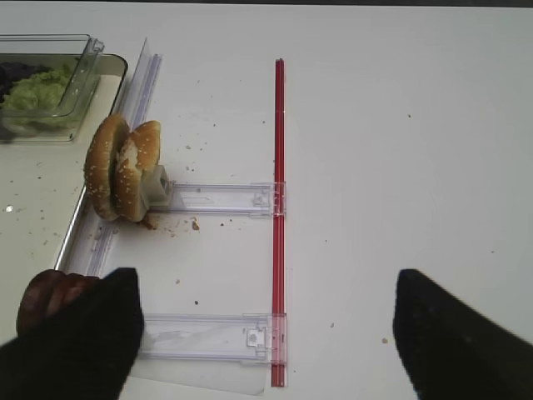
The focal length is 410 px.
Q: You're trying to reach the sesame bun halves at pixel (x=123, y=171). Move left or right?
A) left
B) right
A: A) left
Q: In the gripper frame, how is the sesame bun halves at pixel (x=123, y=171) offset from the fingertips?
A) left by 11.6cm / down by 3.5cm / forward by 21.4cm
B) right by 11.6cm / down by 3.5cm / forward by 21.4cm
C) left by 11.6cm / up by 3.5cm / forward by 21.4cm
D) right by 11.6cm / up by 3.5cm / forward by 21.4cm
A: A) left by 11.6cm / down by 3.5cm / forward by 21.4cm
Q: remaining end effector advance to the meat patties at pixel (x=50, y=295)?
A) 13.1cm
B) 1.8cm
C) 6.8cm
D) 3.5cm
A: A) 13.1cm
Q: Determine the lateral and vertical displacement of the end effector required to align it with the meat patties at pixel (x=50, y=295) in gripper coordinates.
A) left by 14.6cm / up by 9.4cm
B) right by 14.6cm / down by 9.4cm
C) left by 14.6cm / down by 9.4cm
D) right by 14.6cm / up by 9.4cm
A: C) left by 14.6cm / down by 9.4cm
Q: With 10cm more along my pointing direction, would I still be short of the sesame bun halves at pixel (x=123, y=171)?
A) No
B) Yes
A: B) Yes
